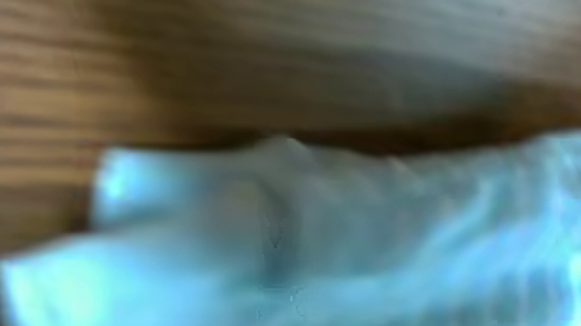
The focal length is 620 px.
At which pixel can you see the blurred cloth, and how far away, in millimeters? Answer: (409, 307), 130 mm
